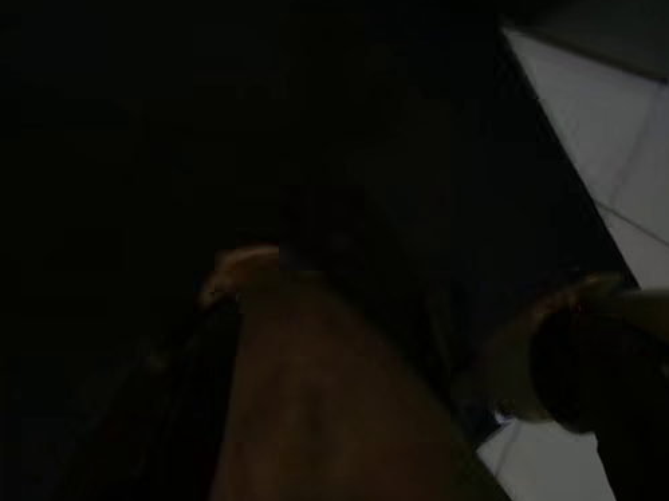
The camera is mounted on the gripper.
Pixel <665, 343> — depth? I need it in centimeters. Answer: About 9 centimeters.
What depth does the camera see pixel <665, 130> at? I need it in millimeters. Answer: About 784 millimeters.
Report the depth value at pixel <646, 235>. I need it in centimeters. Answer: About 78 centimeters.
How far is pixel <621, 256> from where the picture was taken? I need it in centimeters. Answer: About 75 centimeters.
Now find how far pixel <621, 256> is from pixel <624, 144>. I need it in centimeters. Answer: About 17 centimeters.
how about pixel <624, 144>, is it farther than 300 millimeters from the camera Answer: Yes.
